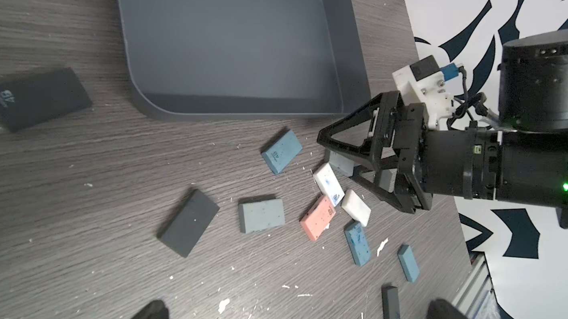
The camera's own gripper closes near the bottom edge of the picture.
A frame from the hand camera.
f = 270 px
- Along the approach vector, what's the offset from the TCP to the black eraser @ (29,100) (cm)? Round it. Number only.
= 10
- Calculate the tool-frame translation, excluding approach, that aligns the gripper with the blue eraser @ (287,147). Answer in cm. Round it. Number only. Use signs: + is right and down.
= (-1, 3)
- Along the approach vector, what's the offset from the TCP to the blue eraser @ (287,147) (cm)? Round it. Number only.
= 20
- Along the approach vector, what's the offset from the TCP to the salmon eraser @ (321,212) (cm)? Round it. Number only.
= 19
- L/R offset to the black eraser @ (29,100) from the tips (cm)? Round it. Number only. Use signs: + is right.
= -16
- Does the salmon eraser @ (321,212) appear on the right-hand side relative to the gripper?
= yes
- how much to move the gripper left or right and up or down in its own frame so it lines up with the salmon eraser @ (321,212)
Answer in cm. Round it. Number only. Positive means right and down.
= (3, 9)
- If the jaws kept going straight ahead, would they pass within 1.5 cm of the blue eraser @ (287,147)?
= no
